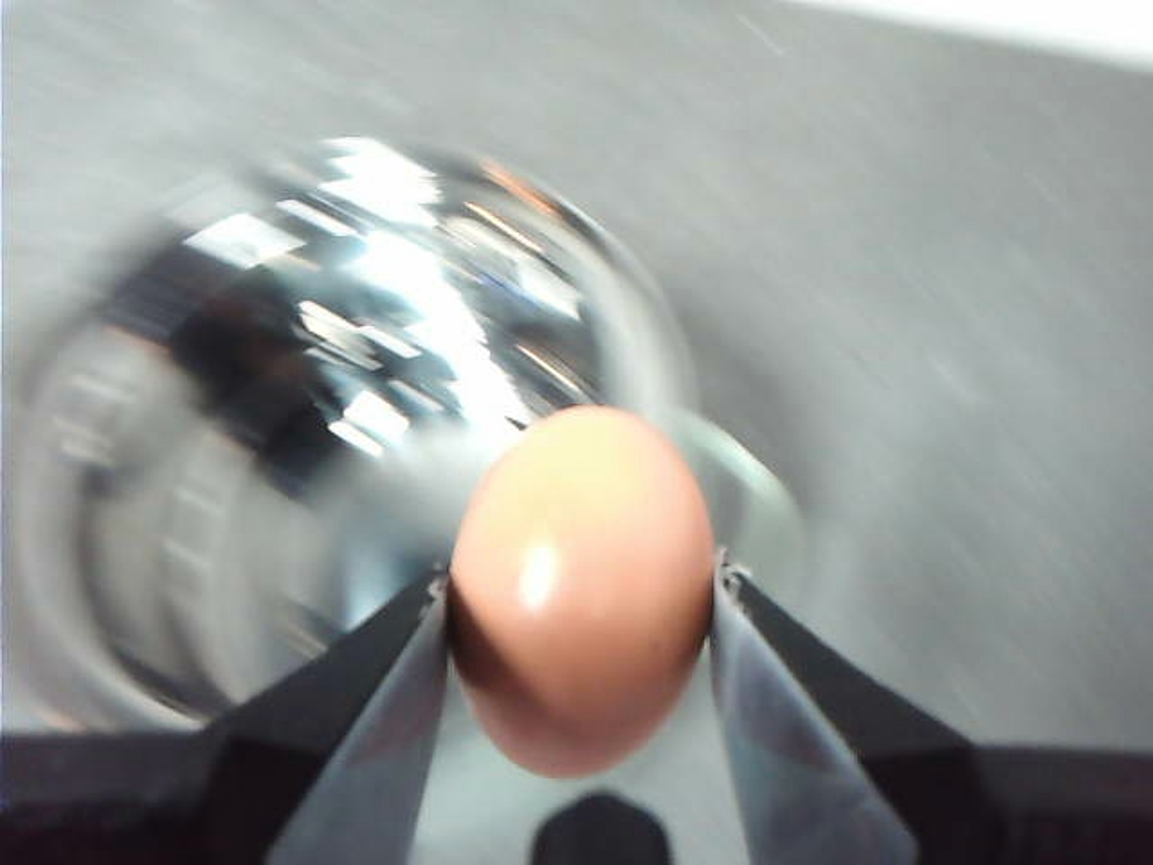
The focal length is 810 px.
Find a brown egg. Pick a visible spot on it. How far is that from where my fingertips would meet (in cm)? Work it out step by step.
Where the fingertips would meet: at (590, 586), depth ≈ 13.4 cm
Brown egg: at (582, 559), depth ≈ 10.9 cm
Forward = object depth − fingertip depth = 10.9 − 13.4 = -2.5 cm
Right of the fingertips ≈ -0.1 cm
Down from the fingertips ≈ -0.8 cm
Total distance = √(forward² + right² + down²) = √((-2.5)² + (-0.1)² + (-0.8)²) = 2.6 cm
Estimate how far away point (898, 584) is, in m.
0.347
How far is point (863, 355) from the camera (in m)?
0.406
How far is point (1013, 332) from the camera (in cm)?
40.2
